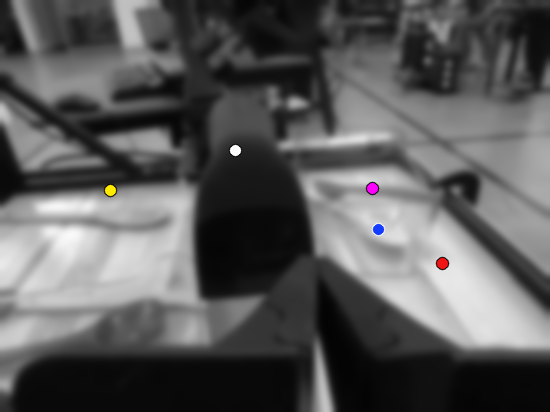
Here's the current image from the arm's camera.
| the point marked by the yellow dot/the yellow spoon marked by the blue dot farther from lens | The point marked by the yellow dot |
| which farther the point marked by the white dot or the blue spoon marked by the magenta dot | The blue spoon marked by the magenta dot |
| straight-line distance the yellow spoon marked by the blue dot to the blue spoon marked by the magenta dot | 7.2 centimetres |
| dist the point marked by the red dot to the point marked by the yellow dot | 56.0 centimetres |
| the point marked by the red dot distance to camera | 45.1 centimetres |
